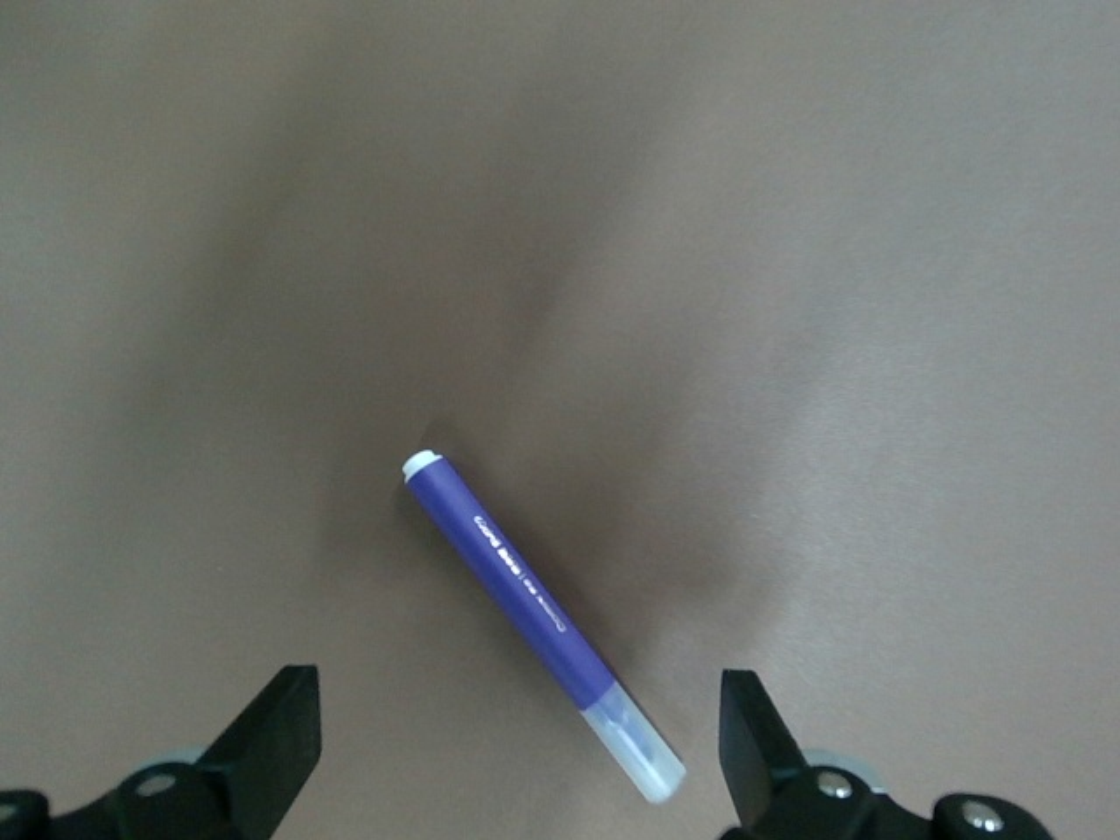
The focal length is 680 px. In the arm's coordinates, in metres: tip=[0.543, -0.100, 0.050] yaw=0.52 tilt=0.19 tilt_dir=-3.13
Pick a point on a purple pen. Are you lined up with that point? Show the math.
Purple pen: at (539, 620)
Where the gripper would land: (558, 626)
Gap right in the image ≈ -0.006 m
Gap up in the image ≈ 0.002 m
Image right, in the arm's axes = (cos(yaw), sin(yaw)) = (cos(0.52), sin(0.52)) = (0.868, 0.497)
Image up, in the arm's axes = (-sin(yaw), cos(yaw)) = (-0.497, 0.868)
Move = gap right · image right + gap up · image up = -0.006 · (0.868, 0.497) + 0.002 · (-0.497, 0.868) = (-0.006, -0.001) m
New position = tip + move = (0.543, -0.100) + (-0.006, -0.001) = (0.537, -0.101) m
Distance to move = √((-0.006)² + (-0.001)²) = 0.006 m
Lined up (within 0.02 m)? 0.006 < 0.02, so yes
